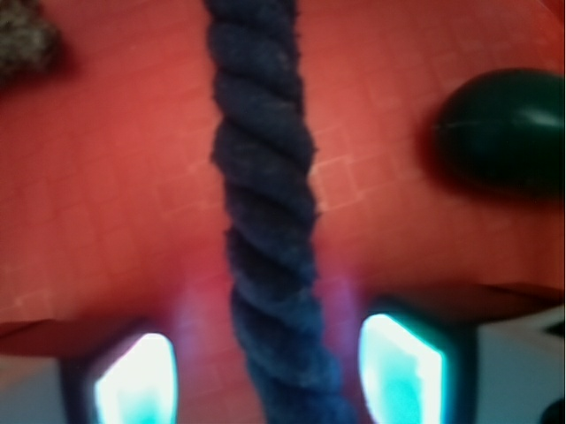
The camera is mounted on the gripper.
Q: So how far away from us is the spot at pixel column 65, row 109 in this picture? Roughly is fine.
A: 10 centimetres or so.
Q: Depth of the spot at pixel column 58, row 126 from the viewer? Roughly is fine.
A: 10 centimetres from the camera.
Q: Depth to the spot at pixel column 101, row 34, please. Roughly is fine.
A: Its depth is about 10 centimetres.
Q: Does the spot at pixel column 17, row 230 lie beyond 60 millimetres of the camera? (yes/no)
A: yes
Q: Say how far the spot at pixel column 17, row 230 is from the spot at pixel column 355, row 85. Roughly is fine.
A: Roughly 13 centimetres.
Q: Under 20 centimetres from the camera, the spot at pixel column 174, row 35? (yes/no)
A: yes
